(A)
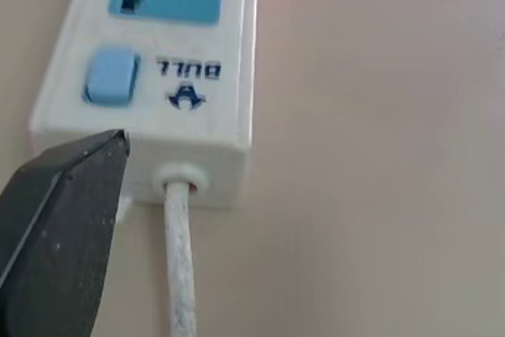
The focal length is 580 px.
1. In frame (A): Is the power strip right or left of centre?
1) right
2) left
2) left
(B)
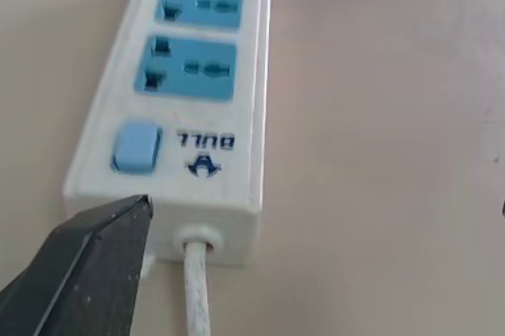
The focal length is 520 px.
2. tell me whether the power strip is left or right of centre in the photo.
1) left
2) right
1) left
